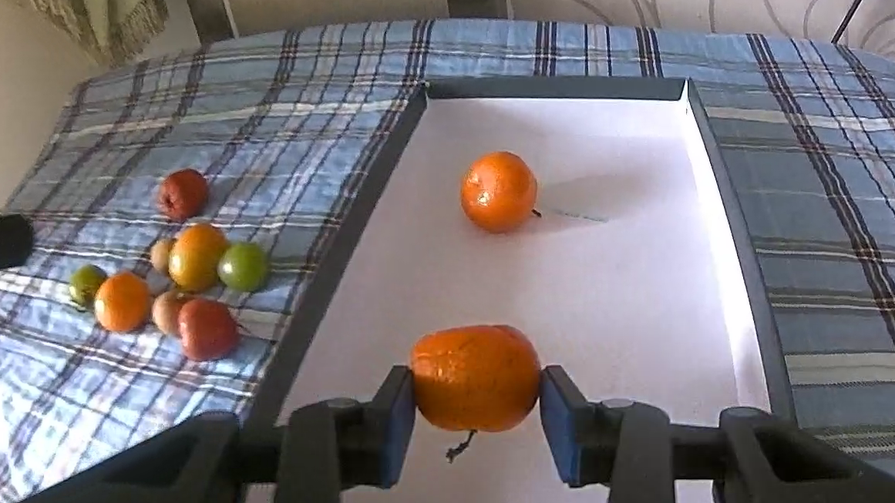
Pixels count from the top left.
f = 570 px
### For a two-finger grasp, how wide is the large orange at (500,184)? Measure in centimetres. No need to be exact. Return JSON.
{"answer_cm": 4}

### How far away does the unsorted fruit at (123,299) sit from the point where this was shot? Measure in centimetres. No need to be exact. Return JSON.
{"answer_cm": 27}

